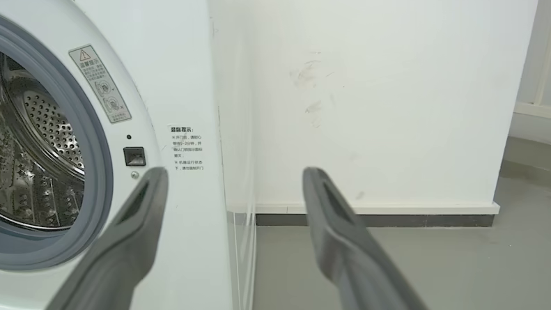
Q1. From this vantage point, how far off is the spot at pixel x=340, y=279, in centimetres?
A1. approximately 8.6 cm

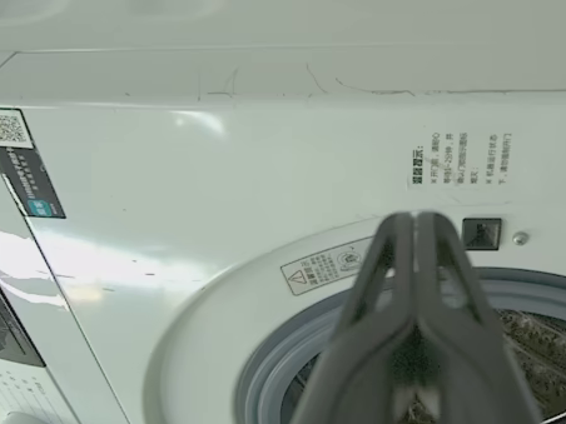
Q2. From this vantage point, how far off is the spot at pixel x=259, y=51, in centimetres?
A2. approximately 32.1 cm

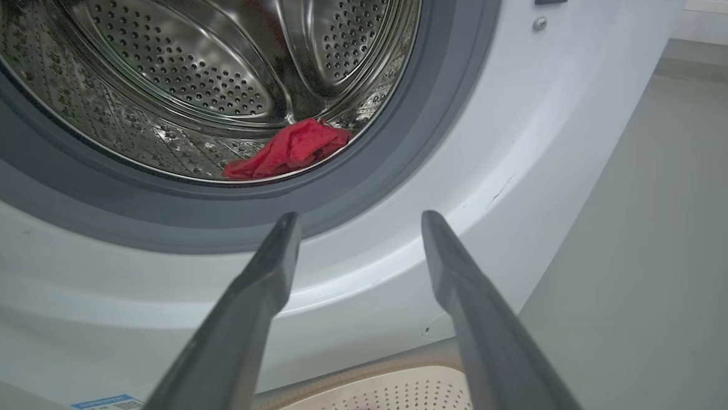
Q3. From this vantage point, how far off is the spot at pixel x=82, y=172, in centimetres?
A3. approximately 22.3 cm

